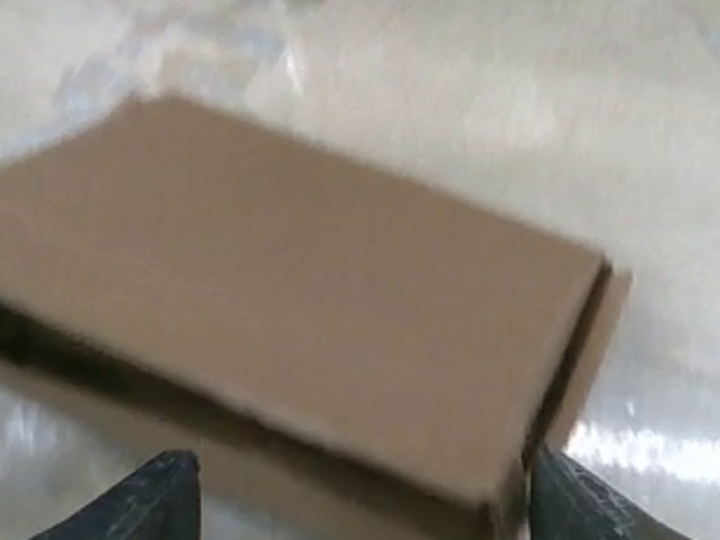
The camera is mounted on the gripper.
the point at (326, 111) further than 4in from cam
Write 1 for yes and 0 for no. 1
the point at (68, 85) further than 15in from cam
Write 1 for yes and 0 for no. 0
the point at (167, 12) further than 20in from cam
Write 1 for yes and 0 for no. 0
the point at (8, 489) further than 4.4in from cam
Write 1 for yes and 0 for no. 1
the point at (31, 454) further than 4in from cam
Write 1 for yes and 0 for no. 1
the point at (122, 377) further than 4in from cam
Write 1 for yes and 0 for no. 1
